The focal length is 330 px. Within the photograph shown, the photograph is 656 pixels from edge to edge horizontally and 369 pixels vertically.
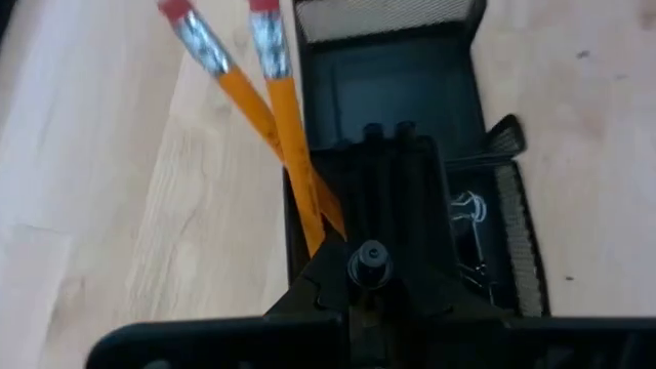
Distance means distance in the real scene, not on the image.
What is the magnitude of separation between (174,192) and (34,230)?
0.108 m

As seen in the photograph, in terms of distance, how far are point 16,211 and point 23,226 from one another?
0.041 ft

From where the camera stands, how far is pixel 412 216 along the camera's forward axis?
4.21 inches

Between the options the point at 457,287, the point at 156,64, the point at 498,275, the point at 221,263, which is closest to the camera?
the point at 457,287

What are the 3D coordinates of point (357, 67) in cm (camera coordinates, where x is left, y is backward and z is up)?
(-1.7, -21.8, 8.0)

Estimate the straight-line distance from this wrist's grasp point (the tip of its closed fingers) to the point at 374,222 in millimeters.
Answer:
9

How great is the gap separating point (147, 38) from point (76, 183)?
11.7 cm

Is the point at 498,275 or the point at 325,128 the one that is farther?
the point at 325,128

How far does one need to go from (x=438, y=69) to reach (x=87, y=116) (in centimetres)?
24.9

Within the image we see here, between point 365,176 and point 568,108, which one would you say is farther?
point 568,108

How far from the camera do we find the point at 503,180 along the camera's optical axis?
190 mm

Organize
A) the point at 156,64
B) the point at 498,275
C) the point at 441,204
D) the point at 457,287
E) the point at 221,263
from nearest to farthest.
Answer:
the point at 457,287 < the point at 441,204 < the point at 498,275 < the point at 221,263 < the point at 156,64

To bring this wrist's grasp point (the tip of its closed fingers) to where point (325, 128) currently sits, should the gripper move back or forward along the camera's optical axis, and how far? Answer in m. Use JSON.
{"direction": "forward", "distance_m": 0.104}

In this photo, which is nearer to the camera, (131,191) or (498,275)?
(498,275)

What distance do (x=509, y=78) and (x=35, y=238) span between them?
33.3 cm

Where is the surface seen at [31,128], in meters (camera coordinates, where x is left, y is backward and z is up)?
(0.224, -0.246, 0.045)

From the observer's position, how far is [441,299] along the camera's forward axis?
0.064 metres

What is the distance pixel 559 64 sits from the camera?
7.88 inches

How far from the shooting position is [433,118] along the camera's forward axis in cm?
20.4

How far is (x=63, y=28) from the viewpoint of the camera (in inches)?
10.11

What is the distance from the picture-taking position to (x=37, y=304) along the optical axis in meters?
0.219

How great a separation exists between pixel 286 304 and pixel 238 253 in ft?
0.505

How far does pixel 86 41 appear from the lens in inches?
9.91

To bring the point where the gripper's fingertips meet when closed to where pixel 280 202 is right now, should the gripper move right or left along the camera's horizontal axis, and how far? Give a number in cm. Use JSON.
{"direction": "left", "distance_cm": 4.2}

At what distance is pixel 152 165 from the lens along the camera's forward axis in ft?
0.743

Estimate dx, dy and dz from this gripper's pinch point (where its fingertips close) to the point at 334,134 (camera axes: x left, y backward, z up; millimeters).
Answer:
(8, -102, 53)

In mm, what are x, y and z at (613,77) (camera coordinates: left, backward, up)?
(-167, -195, 66)
